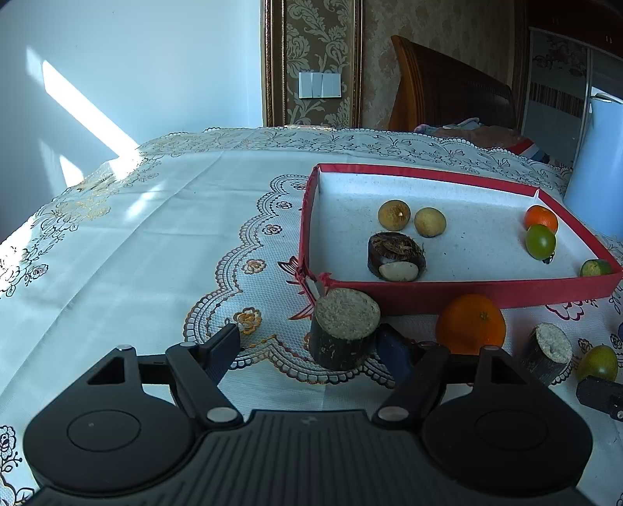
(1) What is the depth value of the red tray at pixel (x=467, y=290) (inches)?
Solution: 6.0
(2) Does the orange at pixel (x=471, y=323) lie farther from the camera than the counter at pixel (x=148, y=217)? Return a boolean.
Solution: false
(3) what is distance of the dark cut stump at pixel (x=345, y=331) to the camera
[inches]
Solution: 5.1
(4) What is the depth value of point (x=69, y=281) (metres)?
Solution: 0.194
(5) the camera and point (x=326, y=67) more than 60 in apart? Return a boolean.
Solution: false
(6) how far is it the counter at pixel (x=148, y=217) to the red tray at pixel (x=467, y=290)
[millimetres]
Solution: 301
